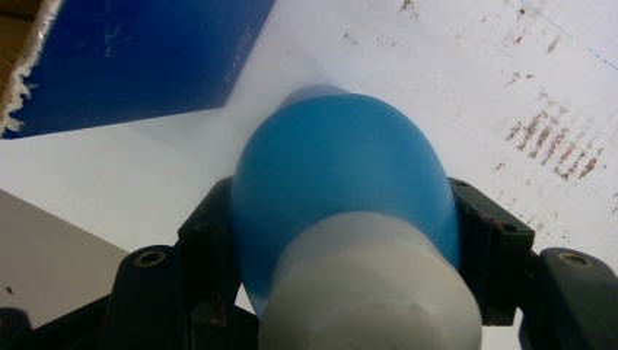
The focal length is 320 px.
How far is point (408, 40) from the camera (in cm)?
21.0
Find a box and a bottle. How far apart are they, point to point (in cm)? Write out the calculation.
Box: at (110, 61), depth ≈ 7.7 cm
Bottle: at (308, 178), depth ≈ 7.5 cm
Gap in the image plane ≈ 5.6 cm
Depth gap = 7.7 - 7.5 = 0.2 cm
Total distance = √(gap in the image plane² + depth gap²) = √(5.6² + 0.2²) = 5.6 cm
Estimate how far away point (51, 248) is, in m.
0.259
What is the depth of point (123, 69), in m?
0.084
